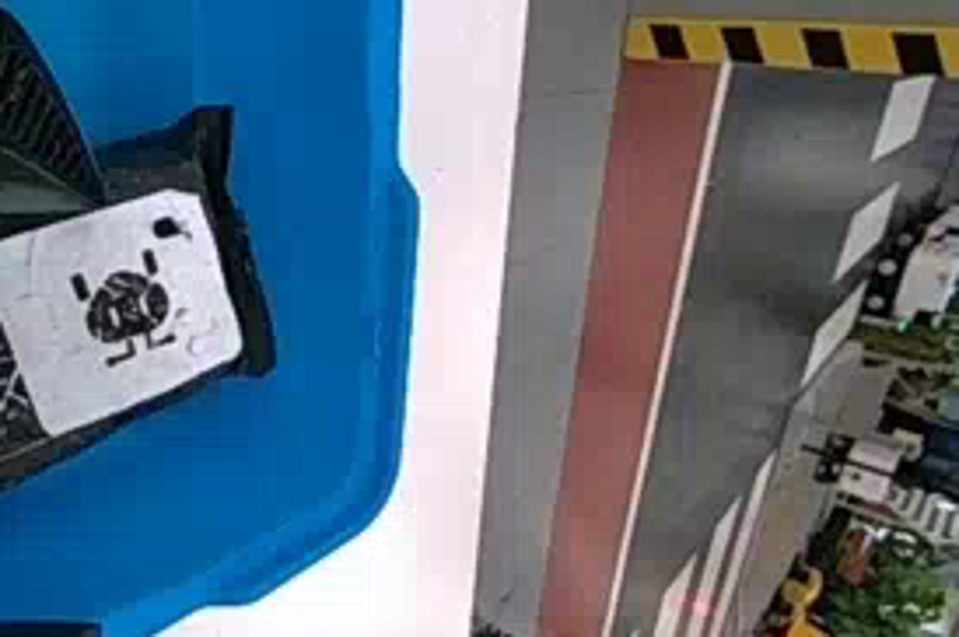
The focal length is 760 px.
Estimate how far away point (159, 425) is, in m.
0.282
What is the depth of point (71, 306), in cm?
20.3
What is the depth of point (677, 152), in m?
2.736
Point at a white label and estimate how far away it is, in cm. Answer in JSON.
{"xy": [103, 285], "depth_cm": 20.7}
